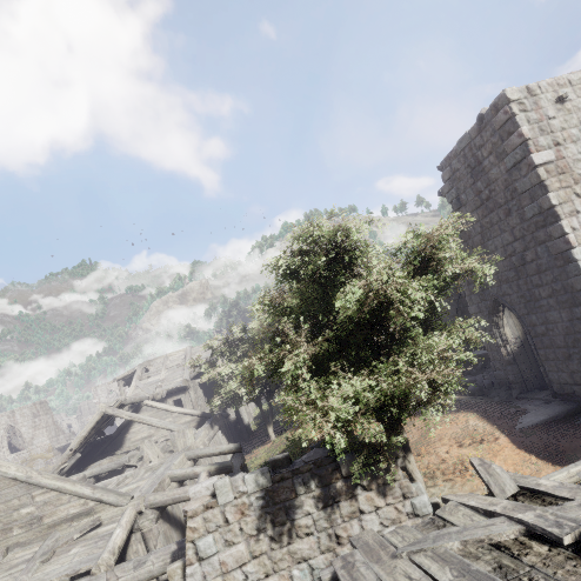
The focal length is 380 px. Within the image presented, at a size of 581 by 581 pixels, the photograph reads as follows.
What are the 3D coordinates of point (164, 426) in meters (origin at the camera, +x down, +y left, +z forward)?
(7.52, 6.91, 20.48)

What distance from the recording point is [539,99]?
11237 millimetres

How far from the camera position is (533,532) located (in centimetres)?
468

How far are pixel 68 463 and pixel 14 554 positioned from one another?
10340mm

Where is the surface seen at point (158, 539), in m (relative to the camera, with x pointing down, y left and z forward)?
(7.57, 4.00, 11.13)

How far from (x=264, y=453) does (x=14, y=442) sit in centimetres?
3709

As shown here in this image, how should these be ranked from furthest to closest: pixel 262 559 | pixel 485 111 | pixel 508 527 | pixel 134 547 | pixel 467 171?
pixel 467 171
pixel 485 111
pixel 134 547
pixel 262 559
pixel 508 527

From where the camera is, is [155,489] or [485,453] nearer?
[485,453]

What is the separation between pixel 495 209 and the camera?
12.9m

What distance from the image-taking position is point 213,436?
21357 millimetres

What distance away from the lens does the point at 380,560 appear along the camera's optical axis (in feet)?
17.5

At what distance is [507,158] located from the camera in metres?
11.6

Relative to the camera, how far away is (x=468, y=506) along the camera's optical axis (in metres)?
6.10

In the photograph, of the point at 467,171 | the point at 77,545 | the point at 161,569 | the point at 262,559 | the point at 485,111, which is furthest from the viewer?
the point at 467,171

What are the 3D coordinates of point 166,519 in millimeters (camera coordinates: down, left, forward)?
(7619, 4102, 12213)

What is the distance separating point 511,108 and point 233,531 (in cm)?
1328

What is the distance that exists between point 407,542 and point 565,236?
9.41 metres

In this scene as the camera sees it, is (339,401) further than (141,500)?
No

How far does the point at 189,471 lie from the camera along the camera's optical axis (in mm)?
13728

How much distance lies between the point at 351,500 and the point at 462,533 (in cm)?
311

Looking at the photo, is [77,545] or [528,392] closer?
[77,545]

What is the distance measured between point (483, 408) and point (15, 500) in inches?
614

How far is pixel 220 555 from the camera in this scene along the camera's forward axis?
7.38m
